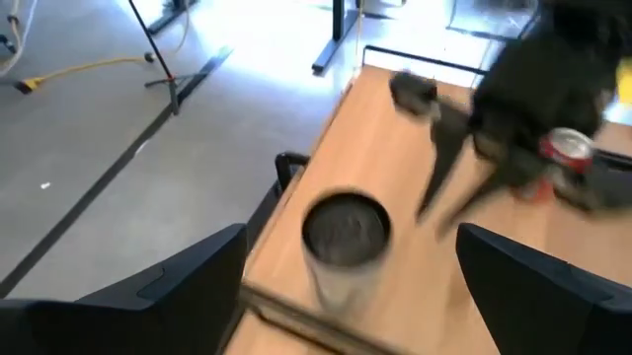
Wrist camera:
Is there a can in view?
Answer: Yes.
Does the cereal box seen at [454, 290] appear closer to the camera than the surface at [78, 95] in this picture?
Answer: No cereal box in this image.
